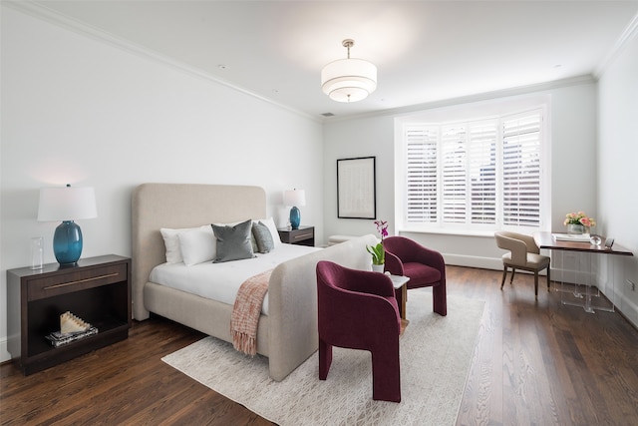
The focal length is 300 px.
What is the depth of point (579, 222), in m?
3.765
